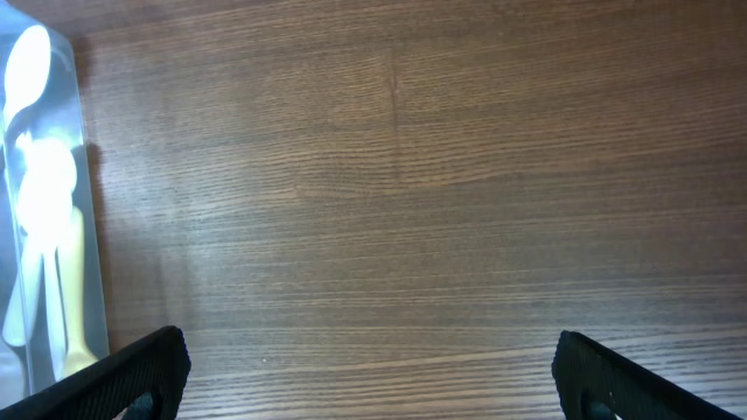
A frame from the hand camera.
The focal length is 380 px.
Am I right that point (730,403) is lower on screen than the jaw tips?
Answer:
Yes.
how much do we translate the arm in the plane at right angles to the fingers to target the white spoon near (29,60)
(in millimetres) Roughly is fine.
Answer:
Slide 248 mm left and 56 mm up.
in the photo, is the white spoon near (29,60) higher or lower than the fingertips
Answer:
The white spoon near (29,60) is higher in the photo.
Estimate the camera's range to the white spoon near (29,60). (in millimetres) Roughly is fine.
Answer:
About 272 mm from the camera.
